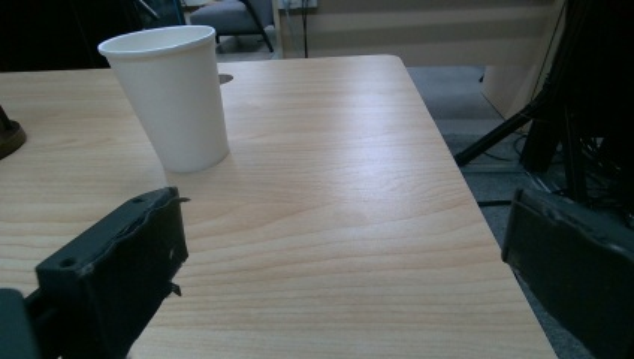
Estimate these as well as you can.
the spot at pixel (570, 241) or the single white paper cup at (172, 97) in front ... the spot at pixel (570, 241)
Euclidean distance the spot at pixel (492, 262) to the single white paper cup at (172, 97) ... 21 centimetres
estimated 3D distance, the spot at pixel (570, 241) to the spot at pixel (434, 133) ... 22 centimetres
camera range gap the spot at pixel (492, 262) over the spot at pixel (562, 269) ... 9 centimetres
